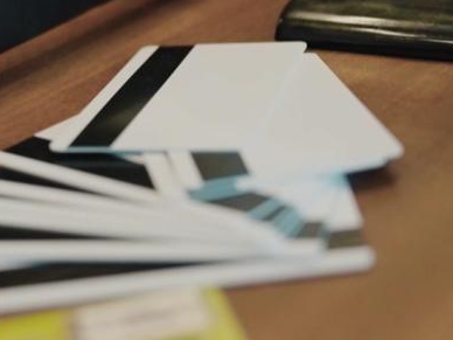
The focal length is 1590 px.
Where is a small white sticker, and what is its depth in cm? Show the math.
Pixel: (140, 320)
Opposite edges: (75, 333), (206, 309)
Size in pixels = sqrt((206 - 75)^2 + (333 - 309)^2) = 133 px
Real size: about 2.8 cm
Depth = focal length * real size / size in pixels = 1590 * 2.8 / 133 = 33.5 cm
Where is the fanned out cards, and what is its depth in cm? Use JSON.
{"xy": [180, 182], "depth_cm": 36.5}
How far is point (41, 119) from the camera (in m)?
0.425
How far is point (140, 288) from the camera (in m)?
0.342
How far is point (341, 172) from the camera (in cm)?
37.2
